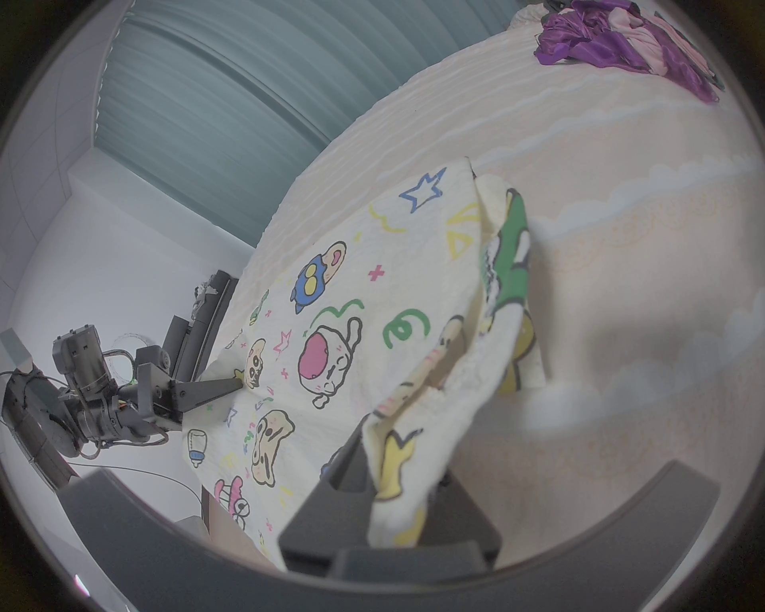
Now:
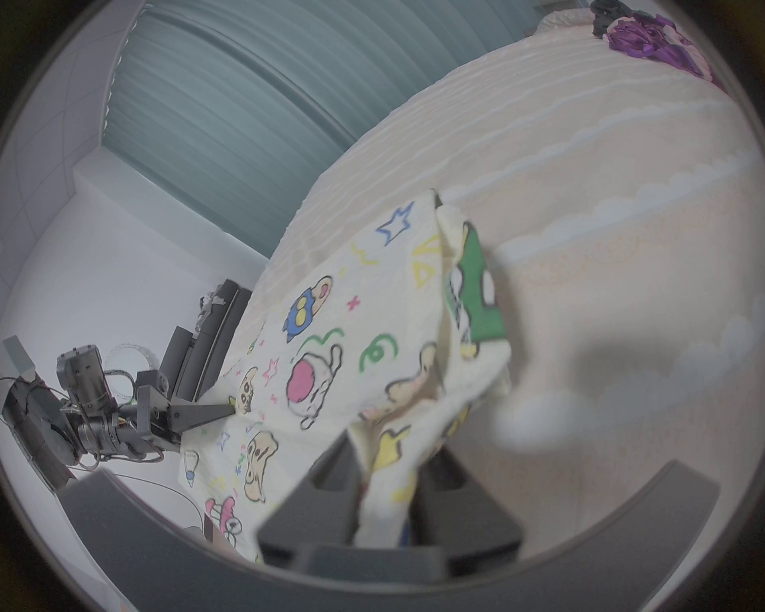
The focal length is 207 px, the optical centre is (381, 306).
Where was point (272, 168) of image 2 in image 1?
[256, 167]
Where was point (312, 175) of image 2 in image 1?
[293, 174]
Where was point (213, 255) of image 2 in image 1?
[205, 248]
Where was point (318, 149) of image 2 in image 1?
[297, 150]
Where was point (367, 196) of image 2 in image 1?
[286, 244]
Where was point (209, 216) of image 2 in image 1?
[200, 211]
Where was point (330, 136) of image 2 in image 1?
[306, 138]
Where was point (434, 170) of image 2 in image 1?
[304, 241]
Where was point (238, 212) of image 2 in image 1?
[227, 207]
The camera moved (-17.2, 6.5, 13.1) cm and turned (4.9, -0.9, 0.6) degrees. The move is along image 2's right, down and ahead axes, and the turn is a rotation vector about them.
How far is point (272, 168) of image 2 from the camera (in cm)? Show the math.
Match in image 1: (256, 167)
Lens distortion: too large to triangulate
Depth by eye ~ 130.9 cm
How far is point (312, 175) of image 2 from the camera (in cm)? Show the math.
Match in image 1: (293, 174)
Lens distortion: too large to triangulate
Depth by eye ~ 137.6 cm
